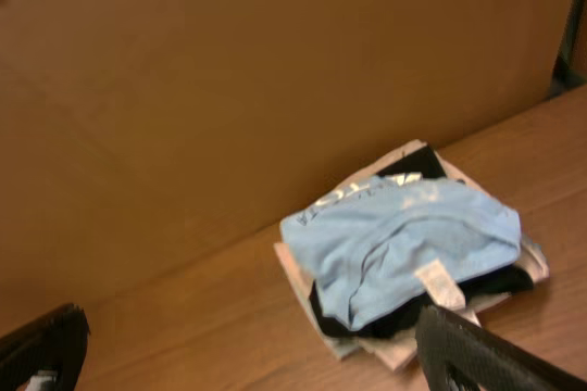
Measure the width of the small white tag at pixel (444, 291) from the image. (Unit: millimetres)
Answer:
Approx. 29 mm
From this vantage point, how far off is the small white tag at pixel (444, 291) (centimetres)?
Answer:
Approx. 36.8 cm
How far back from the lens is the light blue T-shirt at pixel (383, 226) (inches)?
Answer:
Approx. 15.4 in
